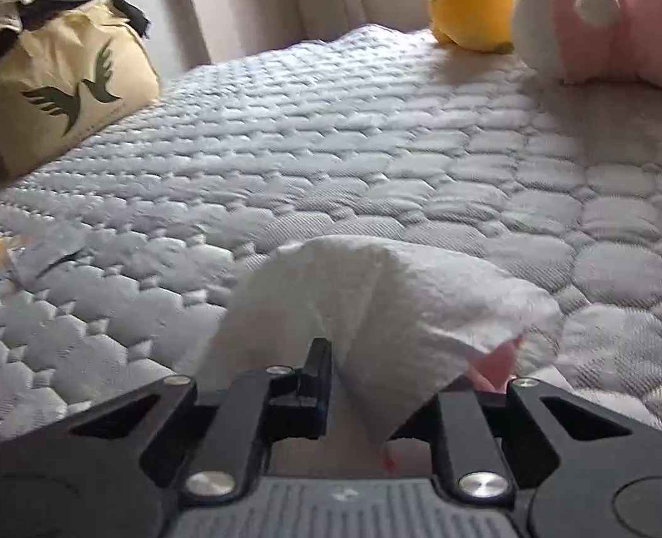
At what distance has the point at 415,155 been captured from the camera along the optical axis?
19.73 inches

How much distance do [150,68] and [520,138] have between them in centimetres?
117.0

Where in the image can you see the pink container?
[496, 363]

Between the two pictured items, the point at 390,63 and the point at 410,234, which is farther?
the point at 390,63

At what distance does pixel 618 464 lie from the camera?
0.05 metres

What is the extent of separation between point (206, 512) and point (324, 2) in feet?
7.72

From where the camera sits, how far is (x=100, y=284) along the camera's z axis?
1.444 feet

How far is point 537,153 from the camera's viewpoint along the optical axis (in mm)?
441

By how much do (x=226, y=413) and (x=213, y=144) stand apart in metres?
0.72

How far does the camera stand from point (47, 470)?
0.05 m

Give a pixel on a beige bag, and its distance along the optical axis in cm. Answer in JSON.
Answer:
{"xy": [65, 95], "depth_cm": 97.9}

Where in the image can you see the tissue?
[384, 288]

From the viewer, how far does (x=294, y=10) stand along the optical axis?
2128 mm

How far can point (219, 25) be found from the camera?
1747 mm

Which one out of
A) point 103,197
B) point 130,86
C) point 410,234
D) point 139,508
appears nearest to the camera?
point 139,508

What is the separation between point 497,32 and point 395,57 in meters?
0.25

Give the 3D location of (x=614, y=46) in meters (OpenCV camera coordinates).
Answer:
(0.377, -0.290, 0.482)

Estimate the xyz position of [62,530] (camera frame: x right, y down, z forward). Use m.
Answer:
(-0.033, 0.033, 0.044)

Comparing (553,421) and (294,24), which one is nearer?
(553,421)

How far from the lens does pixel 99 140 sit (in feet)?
3.45
